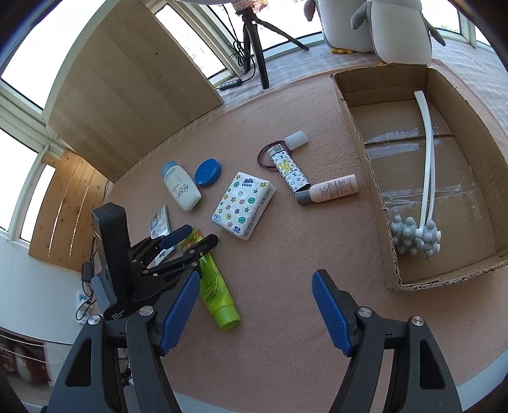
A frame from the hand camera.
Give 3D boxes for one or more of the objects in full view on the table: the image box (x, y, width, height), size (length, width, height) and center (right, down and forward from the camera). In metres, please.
white bottle: [295, 174, 64, 31], [0.069, 0.017, 0.021], [0.079, -0.015, 0.203] m

